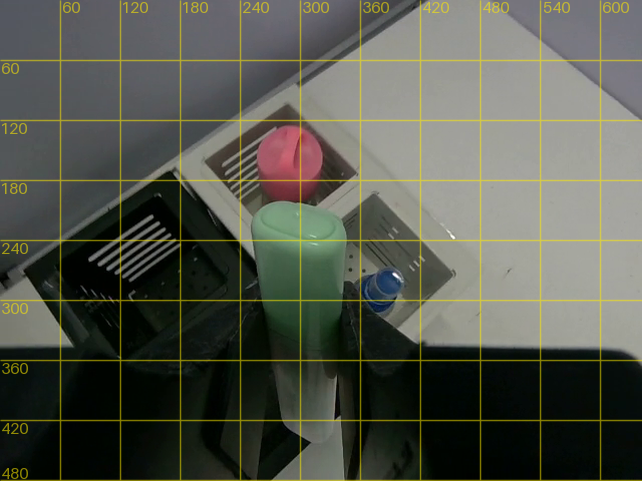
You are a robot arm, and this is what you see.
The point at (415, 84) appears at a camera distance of 459 mm.
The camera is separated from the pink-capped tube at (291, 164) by 241 mm.
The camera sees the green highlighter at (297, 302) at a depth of 107 mm.
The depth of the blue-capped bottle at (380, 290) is 225 mm.
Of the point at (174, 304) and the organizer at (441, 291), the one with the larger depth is the point at (174, 304).
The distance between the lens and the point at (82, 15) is 276 mm.
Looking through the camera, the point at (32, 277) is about 235 mm away.
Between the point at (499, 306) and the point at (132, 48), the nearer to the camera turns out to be the point at (132, 48).
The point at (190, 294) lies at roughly 341 mm from the camera.
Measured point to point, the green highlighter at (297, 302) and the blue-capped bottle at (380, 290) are 124 mm apart.
